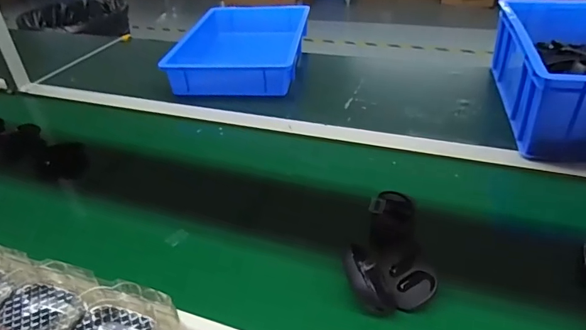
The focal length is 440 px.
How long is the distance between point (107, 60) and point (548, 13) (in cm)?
102.8

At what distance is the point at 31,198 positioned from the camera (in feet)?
2.643

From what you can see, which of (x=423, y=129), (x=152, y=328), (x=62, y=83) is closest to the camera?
(x=152, y=328)

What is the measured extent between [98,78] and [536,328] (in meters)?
1.021

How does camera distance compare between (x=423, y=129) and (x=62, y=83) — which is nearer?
(x=423, y=129)

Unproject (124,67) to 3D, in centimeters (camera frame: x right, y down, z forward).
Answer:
(-44.2, -25.6, 112.9)

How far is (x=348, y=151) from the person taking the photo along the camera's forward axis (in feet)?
2.559

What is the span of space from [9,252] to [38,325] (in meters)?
0.106

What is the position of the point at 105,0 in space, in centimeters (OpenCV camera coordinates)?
(-92.5, -80.7, 210.4)

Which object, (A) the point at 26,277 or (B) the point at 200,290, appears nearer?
(A) the point at 26,277

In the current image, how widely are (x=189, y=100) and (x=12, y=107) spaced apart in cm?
38.7

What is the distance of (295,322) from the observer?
0.585 metres

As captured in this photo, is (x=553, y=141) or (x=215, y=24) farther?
(x=215, y=24)

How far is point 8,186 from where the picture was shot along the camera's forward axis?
78.0cm

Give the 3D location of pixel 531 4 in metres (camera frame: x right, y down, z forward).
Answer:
(0.478, -0.324, 0.890)

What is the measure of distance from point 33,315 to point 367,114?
2.042 feet

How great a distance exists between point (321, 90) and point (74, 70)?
68.3cm

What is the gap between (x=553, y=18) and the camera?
899 mm

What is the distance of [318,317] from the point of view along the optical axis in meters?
0.588

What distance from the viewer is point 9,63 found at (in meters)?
0.929

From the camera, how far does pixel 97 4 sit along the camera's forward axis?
6.958 ft

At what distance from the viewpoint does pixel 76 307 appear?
17.99 inches

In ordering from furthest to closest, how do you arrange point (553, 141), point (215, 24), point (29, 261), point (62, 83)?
1. point (215, 24)
2. point (62, 83)
3. point (553, 141)
4. point (29, 261)
